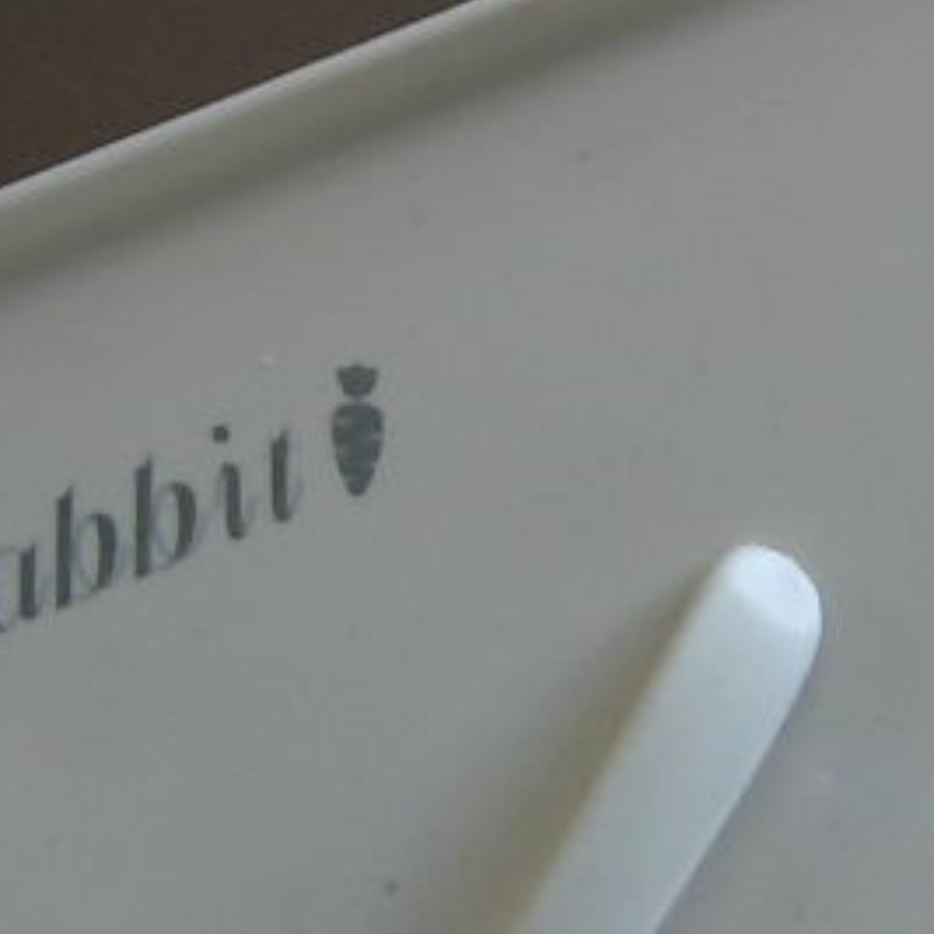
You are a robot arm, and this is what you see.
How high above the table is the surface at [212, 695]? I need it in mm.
Around 0 millimetres
